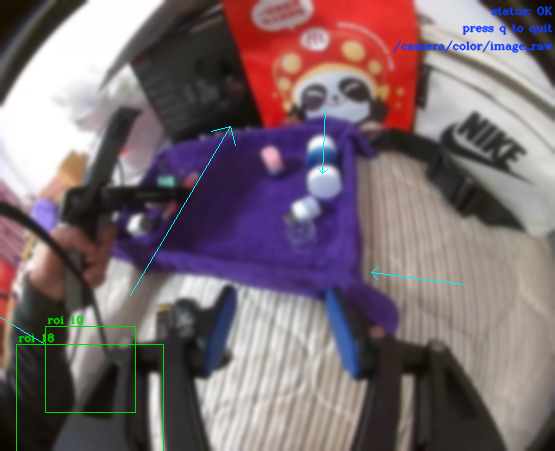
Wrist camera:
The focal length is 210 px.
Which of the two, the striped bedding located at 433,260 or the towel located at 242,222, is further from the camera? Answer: towel
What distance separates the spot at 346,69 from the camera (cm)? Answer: 19.3
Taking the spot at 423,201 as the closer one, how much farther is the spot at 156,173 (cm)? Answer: 11.6
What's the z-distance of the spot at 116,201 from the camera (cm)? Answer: 15.2
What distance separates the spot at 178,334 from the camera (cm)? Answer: 7.0
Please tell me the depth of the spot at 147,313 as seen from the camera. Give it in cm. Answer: 20.2
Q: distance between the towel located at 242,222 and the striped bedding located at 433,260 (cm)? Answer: 20.4
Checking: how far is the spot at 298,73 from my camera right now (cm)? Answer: 21.4
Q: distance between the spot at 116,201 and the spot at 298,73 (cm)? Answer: 25.5
